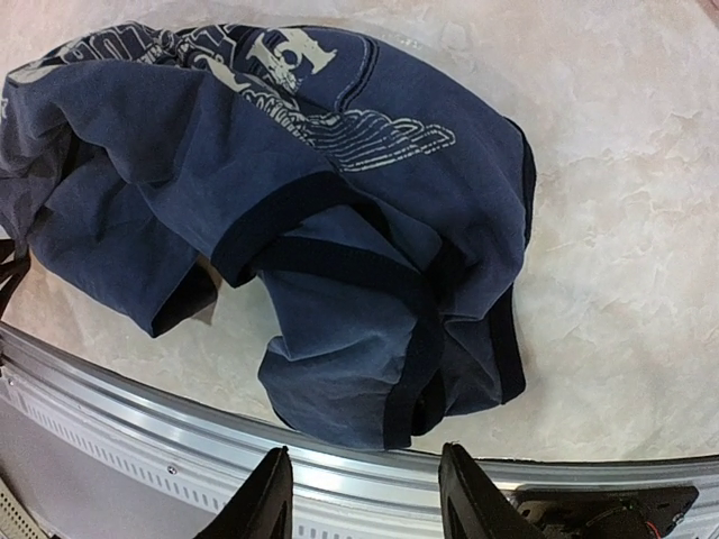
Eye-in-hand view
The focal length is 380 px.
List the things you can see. A blue cloth with a pale print, a light mottled surface, a metal rail and black gripper fingers.
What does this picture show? A crumpled blue cloth with dark edging and pale printed designs lies on a light mottled surface next to a metal rail, with black gripper fingers at the bottom of the view.
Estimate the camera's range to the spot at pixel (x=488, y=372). about 20.4 cm
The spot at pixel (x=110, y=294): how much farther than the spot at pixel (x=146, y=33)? about 4.0 cm
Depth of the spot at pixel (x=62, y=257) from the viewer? about 21.8 cm
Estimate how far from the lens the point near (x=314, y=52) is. about 16.6 cm
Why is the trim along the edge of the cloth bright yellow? The trim isn't yellow; it is a very dark navy or black.
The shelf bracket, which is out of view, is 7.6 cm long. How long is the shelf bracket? 7.6 cm
